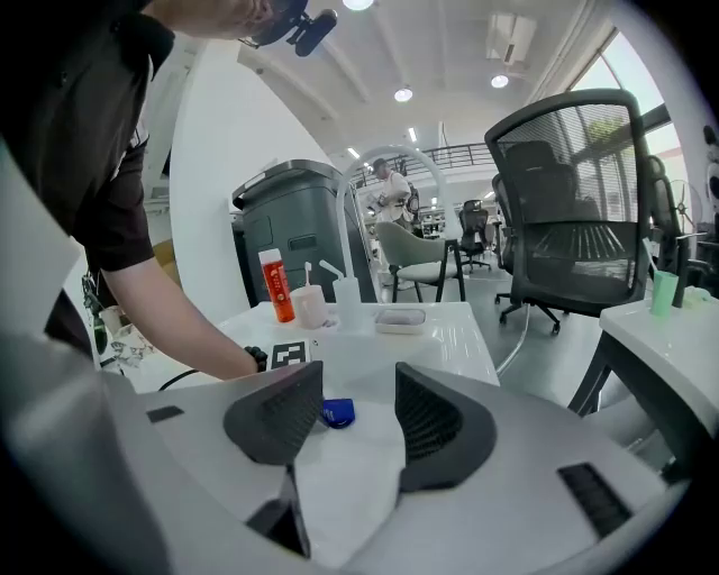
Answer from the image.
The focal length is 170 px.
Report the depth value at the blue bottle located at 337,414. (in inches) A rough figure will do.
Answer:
12
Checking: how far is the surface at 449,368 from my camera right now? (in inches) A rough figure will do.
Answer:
8
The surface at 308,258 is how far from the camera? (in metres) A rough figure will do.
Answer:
0.65
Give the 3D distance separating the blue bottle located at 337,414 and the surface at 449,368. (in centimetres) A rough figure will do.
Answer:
25
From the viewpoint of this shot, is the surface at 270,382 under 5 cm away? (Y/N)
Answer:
N
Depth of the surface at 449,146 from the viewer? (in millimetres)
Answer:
3928
